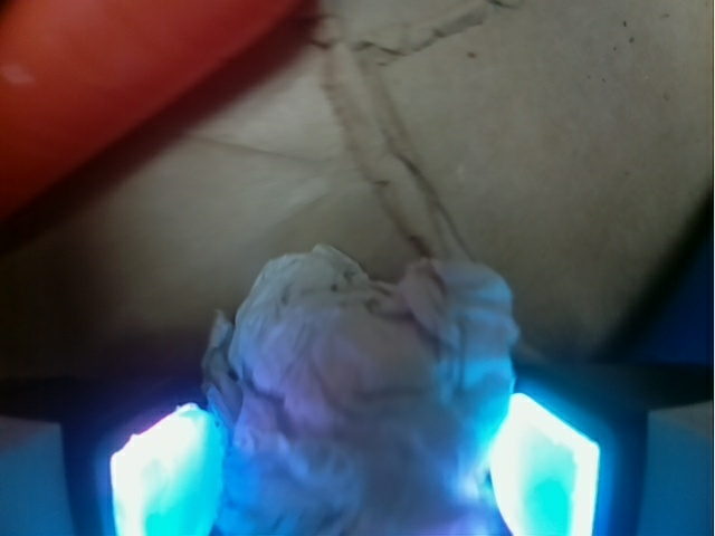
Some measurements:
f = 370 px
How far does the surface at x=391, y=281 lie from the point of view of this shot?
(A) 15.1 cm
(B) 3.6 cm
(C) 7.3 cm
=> C
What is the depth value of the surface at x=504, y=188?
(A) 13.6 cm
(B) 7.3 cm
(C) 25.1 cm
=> B
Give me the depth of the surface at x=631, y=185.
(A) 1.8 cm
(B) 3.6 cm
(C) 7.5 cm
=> C
